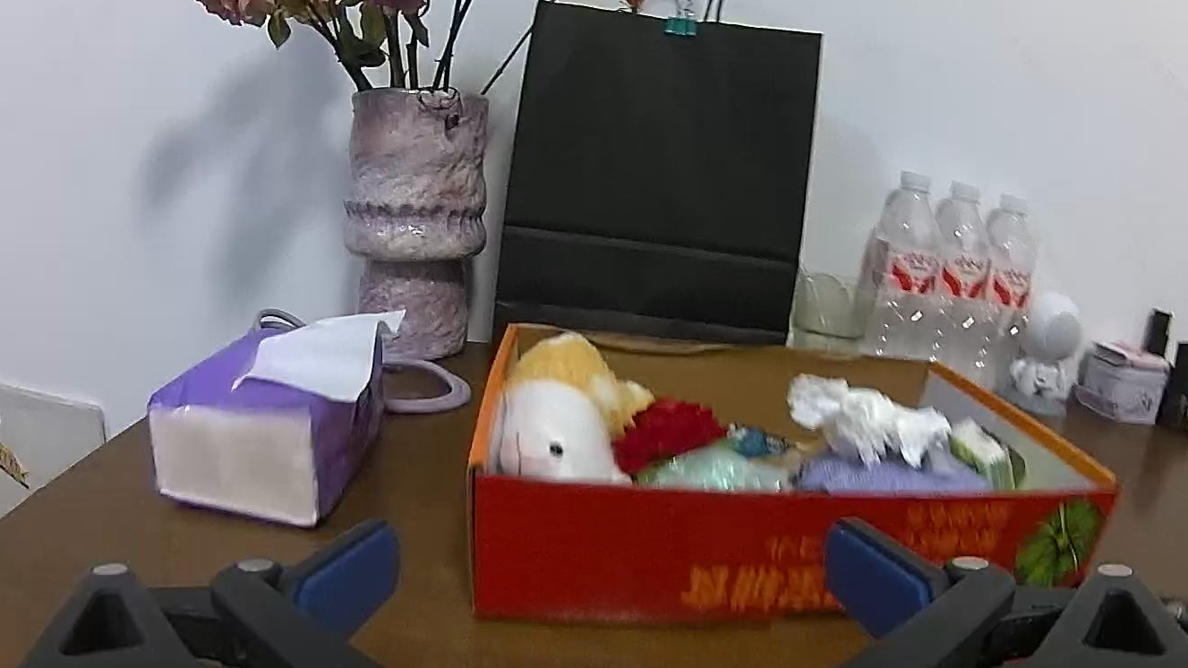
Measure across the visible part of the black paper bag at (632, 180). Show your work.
Actual span ~ 24.8 cm
Edge pixels: (511, 166), (805, 202)
Apparent span = sqrt((805 - 511)**2 + (202 - 166)**2) = 296 px
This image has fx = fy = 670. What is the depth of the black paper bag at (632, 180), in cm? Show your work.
Distance = focal length * actual span / apparent span = 670 * 24.8 / 296 = 56.1 cm
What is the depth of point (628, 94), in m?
0.531
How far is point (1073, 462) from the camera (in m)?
0.317
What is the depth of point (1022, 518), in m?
0.269
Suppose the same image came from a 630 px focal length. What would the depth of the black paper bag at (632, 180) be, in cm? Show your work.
Distance = focal length * actual span / apparent span = 630 * 24.8 / 296 = 52.8 cm
